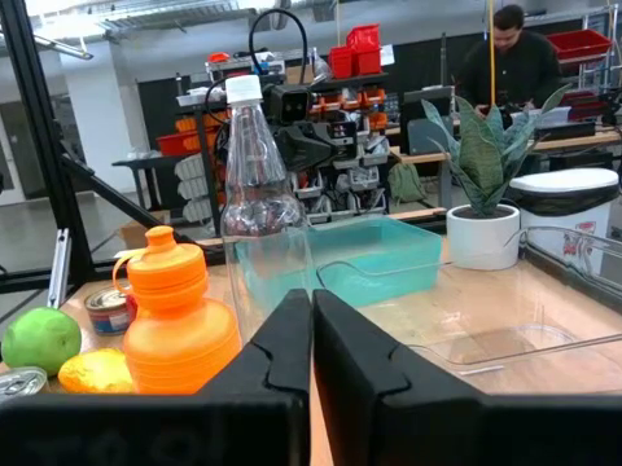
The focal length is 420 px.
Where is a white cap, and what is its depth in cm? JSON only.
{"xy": [242, 84], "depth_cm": 36.7}
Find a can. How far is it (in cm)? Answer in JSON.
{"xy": [23, 381], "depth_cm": 41.6}
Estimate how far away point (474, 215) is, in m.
0.62
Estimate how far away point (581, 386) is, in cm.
34.6
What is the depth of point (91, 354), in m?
0.42
